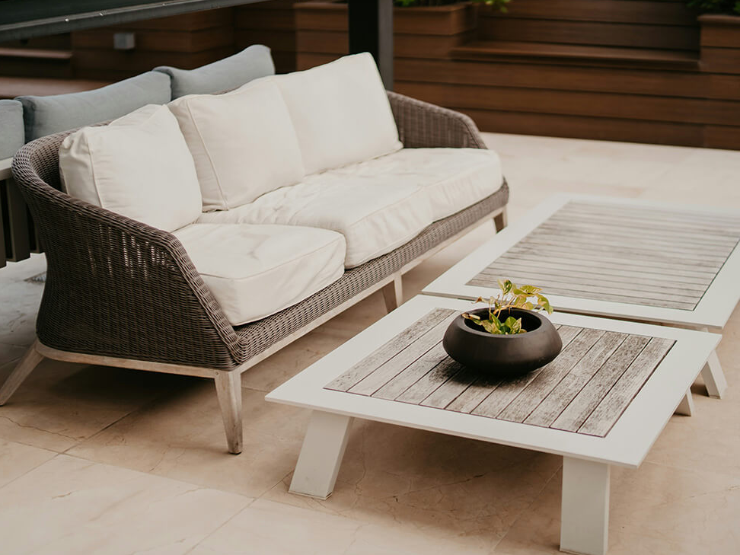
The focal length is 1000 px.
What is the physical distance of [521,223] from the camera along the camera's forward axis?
150 inches

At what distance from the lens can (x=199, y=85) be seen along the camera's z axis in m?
3.70

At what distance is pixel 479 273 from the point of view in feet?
10.6

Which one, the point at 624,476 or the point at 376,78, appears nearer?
the point at 624,476

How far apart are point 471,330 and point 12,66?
276 inches

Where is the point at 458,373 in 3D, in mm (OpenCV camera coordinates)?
(213, 231, 2411)

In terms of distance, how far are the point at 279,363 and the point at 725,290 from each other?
139 centimetres

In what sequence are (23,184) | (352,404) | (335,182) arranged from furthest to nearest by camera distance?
(335,182)
(23,184)
(352,404)

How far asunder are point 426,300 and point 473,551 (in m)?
0.96

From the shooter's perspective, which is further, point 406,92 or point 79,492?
point 406,92

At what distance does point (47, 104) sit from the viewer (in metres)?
3.10

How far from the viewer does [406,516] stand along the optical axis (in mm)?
2290

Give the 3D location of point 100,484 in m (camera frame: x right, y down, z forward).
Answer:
(-0.65, 0.50, 2.43)

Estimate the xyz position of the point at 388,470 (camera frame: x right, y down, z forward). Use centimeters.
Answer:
(5, 48, 251)

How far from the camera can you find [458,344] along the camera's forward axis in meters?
2.34

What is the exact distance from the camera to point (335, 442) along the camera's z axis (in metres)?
2.33

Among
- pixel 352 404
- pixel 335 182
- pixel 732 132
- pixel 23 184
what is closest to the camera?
pixel 352 404

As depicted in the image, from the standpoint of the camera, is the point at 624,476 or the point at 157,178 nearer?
the point at 624,476

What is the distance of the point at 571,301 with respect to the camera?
116 inches

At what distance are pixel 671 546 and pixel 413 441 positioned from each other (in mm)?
749

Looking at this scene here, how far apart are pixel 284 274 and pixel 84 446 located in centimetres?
70

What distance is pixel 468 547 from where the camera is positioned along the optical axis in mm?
2161

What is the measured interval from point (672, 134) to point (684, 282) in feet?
12.7
